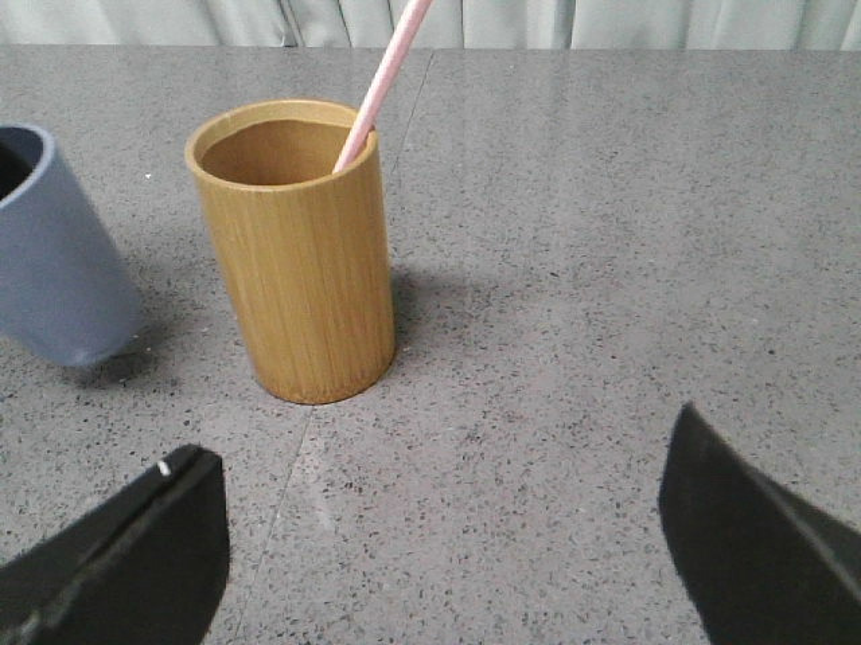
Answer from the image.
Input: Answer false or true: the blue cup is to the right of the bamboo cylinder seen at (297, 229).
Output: False
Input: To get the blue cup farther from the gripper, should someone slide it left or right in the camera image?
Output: Left
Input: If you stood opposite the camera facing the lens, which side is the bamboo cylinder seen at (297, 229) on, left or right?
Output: Right
